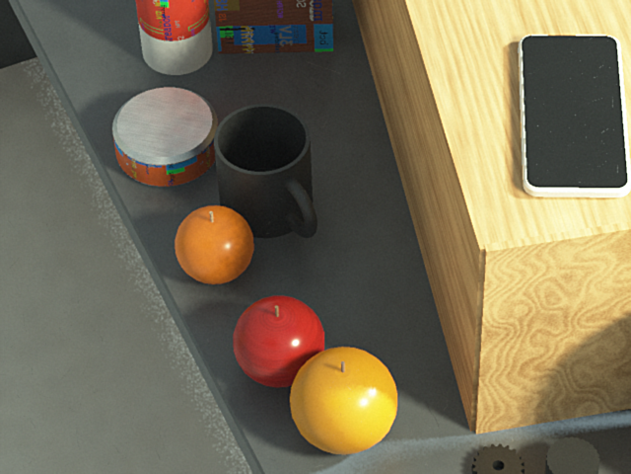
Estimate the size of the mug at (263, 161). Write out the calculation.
Actual span: about 10.5 cm
Opposite edges: (259, 104), (270, 237)
Span in pixels = sqrt((270 - 259)^2 + (237 - 104)^2) = 133 px
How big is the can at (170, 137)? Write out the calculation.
Actual span: about 8.0 cm
Opposite edges: (113, 137), (213, 137)
Span in pixels = 213 - 113 = 100 px
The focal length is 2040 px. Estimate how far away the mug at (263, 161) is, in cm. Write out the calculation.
Distance from the camera = focal length * actual span / span in pixels = 2040 * 10.5 / 133 = 161.1 cm
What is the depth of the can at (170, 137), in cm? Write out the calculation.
Distance from the camera = focal length * actual span / span in pixels = 2040 * 8.0 / 100 = 163.2 cm
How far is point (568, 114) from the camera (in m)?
1.390
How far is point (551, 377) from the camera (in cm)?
144.7
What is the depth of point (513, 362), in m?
1.425
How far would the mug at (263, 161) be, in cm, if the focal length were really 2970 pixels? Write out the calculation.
Distance from the camera = focal length * actual span / span in pixels = 2970 * 10.5 / 133 = 234.5 cm
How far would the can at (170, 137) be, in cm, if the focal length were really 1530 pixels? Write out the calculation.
Distance from the camera = focal length * actual span / span in pixels = 1530 * 8.0 / 100 = 122.4 cm
